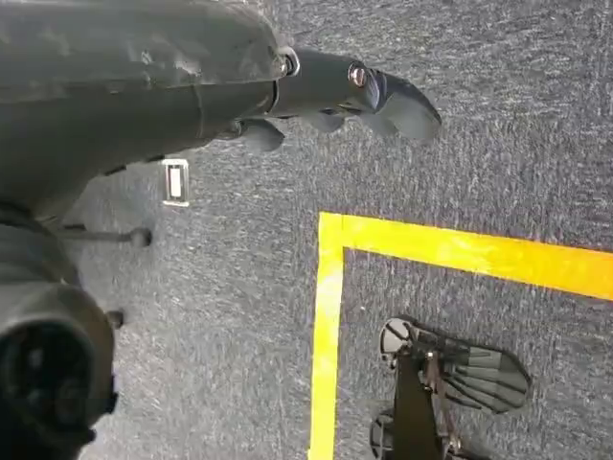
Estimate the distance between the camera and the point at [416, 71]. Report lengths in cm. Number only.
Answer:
56.5
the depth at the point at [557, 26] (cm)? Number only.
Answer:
45.2
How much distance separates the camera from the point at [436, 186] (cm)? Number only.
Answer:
57.0
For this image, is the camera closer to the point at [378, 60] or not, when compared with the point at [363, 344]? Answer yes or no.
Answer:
yes
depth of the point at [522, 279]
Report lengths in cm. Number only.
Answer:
50.7
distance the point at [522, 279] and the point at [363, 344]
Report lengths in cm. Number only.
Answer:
28.7
